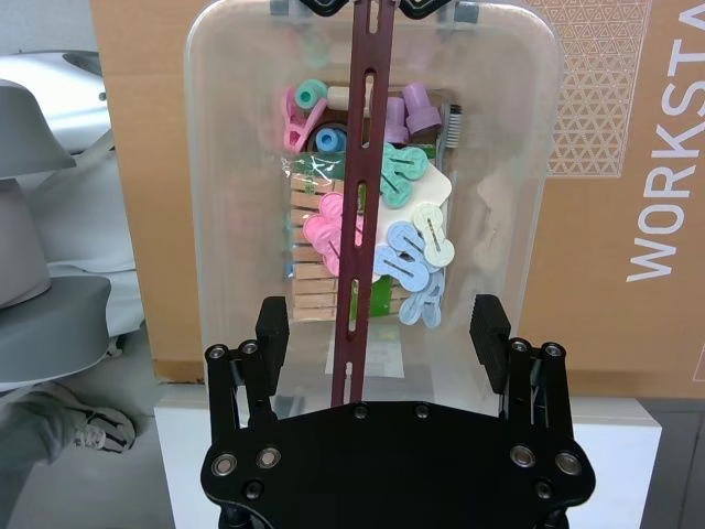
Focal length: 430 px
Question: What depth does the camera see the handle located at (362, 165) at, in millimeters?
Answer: 202

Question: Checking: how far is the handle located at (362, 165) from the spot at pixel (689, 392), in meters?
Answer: 0.43

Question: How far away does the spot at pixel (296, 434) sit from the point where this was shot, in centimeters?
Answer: 12

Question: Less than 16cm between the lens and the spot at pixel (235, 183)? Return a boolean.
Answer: false

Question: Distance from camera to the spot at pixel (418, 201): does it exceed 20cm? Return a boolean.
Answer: true

